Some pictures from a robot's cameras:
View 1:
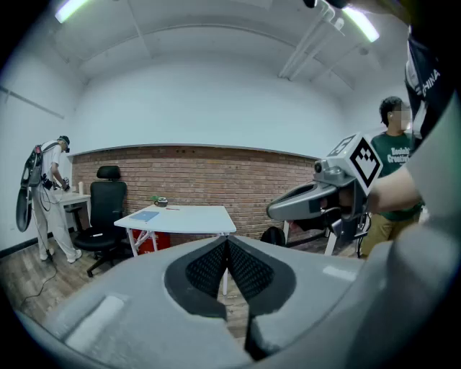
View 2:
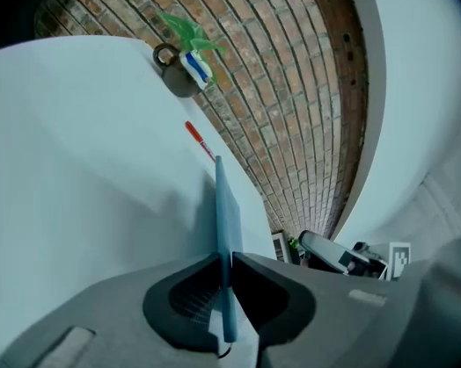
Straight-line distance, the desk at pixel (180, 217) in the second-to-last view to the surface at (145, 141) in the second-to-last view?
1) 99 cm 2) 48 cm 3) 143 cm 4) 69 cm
1) 99 cm
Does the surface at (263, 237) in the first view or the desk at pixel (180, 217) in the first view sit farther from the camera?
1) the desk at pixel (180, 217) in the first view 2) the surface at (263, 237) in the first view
2) the surface at (263, 237) in the first view
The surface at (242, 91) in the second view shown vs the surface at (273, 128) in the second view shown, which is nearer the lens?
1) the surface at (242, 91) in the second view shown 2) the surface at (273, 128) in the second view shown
1) the surface at (242, 91) in the second view shown
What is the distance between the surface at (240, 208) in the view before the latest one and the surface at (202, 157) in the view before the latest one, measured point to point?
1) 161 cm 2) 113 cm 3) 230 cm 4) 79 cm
4) 79 cm
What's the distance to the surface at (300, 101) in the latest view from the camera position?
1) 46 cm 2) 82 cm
1) 46 cm
